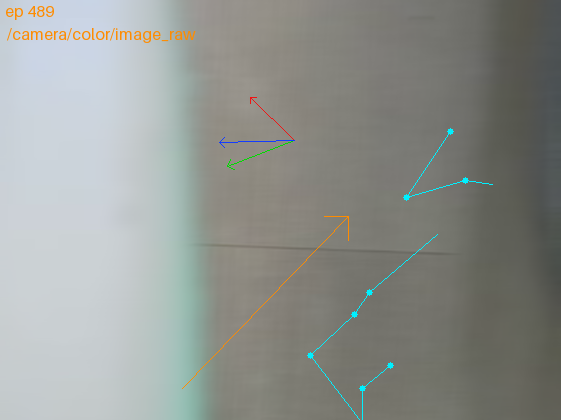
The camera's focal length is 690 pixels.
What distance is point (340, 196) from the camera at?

roughly 38.8 cm

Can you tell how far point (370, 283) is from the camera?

roughly 38.3 cm

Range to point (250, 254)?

roughly 37.6 cm

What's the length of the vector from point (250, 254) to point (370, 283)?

roughly 6.2 cm

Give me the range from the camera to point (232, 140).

roughly 38.4 cm

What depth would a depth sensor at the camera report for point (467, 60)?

roughly 40.6 cm

